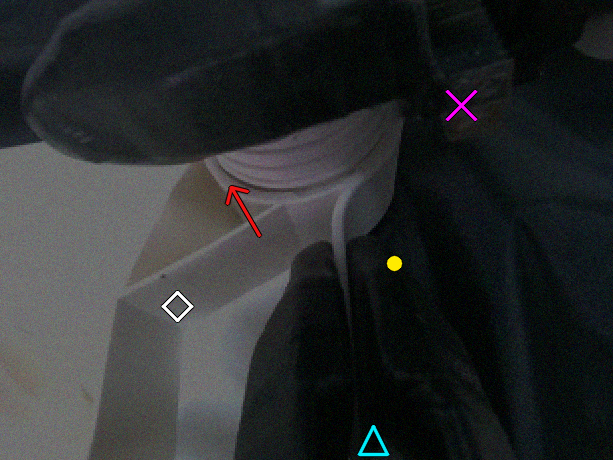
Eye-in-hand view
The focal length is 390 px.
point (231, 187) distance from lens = 4 inches
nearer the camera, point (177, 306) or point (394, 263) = point (394, 263)
